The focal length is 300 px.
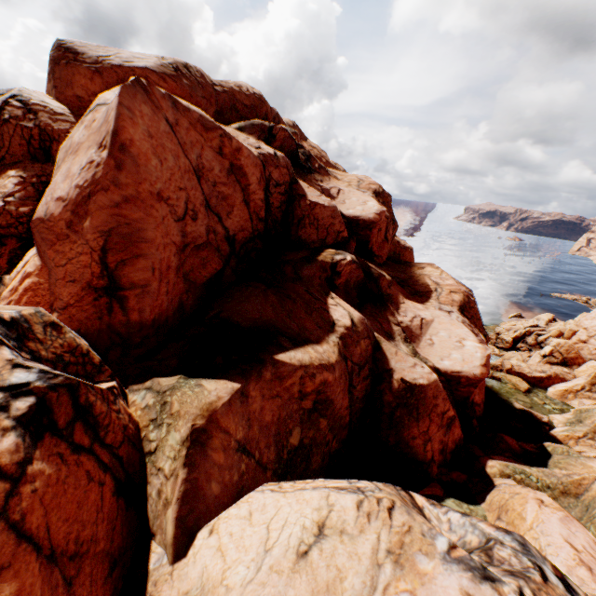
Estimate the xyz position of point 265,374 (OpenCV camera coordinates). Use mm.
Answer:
(-1260, 3013, 11688)

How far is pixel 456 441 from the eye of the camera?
21312 millimetres

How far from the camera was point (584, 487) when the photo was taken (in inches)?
689

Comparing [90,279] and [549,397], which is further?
[549,397]

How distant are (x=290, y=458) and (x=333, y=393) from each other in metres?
3.58

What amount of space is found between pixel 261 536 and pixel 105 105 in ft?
61.4

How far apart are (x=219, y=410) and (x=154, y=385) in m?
2.74

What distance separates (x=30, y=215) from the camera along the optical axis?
18.1m

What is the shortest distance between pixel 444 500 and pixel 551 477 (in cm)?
785

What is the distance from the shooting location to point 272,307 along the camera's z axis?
17.2 m

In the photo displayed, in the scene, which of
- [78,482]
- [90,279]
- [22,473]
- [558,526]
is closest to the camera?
[22,473]

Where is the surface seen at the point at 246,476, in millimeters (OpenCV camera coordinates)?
(-1635, 5643, 9430)

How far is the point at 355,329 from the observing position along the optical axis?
18516mm

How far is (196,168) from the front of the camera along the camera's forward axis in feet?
56.4

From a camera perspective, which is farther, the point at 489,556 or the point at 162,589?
the point at 489,556

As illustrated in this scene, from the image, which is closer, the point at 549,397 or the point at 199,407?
the point at 199,407

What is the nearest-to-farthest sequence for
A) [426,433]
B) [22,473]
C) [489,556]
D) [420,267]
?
[22,473] < [489,556] < [426,433] < [420,267]

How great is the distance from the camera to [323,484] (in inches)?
310

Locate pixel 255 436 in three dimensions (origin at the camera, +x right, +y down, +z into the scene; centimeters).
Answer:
(-149, 487, 1049)

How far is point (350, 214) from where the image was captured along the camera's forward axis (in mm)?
28234

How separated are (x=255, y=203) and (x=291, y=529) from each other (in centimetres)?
2027

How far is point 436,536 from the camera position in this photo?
5996 millimetres

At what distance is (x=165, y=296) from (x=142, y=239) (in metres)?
2.70
